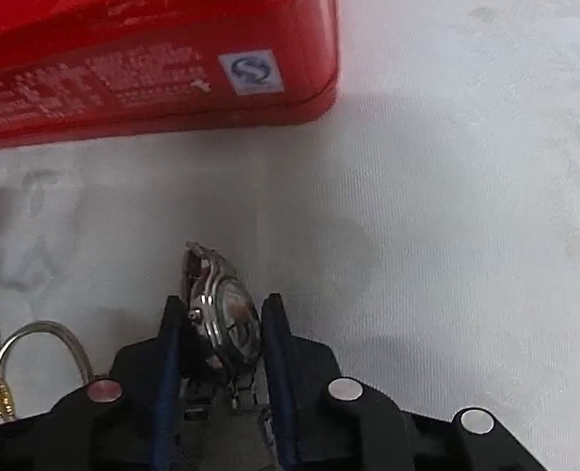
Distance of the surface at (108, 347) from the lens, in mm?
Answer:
The surface at (108, 347) is at a depth of 134 millimeters.
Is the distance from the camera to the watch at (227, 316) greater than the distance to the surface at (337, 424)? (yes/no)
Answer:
Yes.
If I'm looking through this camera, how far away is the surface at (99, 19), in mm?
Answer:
The surface at (99, 19) lies at roughly 94 millimeters from the camera.
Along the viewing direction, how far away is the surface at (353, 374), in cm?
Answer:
The estimated depth of the surface at (353, 374) from the camera is 11.8 centimeters.
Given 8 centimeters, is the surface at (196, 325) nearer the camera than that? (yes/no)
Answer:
No.
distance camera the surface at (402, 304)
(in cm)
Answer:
In camera coordinates, the surface at (402, 304) has a depth of 12.2 centimeters.
